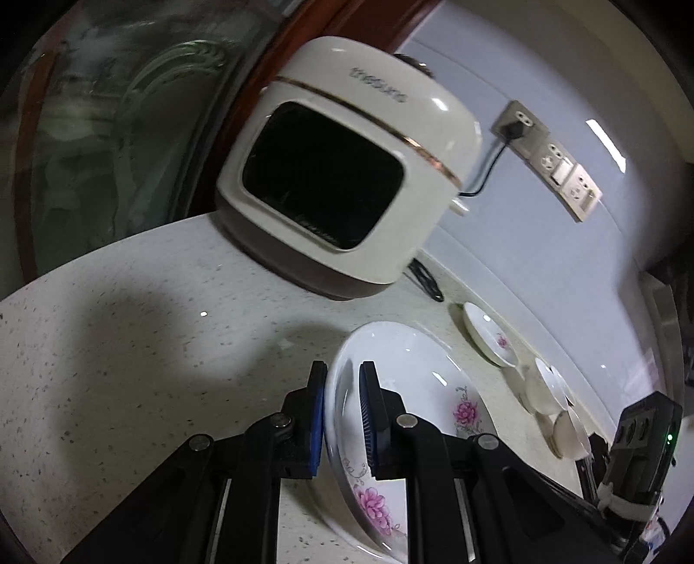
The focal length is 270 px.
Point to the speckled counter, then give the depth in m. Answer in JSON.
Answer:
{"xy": [129, 390], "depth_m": 0.095}

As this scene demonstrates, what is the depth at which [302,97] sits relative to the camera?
0.494ft

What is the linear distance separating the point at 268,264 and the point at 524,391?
41.7 centimetres

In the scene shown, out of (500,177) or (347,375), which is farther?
(500,177)

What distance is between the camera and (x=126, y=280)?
13.5 centimetres

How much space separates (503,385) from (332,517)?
1.145ft

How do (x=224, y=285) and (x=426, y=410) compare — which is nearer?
(x=426, y=410)

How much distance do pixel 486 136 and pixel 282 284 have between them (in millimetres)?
421

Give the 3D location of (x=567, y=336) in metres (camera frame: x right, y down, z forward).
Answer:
(0.500, 0.090, 0.438)

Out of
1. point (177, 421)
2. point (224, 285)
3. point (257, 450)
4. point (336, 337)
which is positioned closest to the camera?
point (257, 450)

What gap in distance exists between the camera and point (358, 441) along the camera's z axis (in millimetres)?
120

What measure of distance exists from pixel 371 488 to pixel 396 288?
29.2 centimetres

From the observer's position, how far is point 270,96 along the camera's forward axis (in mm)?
163

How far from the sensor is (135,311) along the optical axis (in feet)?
0.415

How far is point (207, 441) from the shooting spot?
6.4 cm

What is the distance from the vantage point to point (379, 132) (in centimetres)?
15.2

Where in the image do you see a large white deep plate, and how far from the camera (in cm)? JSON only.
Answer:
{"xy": [416, 369], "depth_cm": 17.4}

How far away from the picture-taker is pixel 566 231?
0.367 m

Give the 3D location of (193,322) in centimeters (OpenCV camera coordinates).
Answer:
(-9.5, 1.7, 15.0)
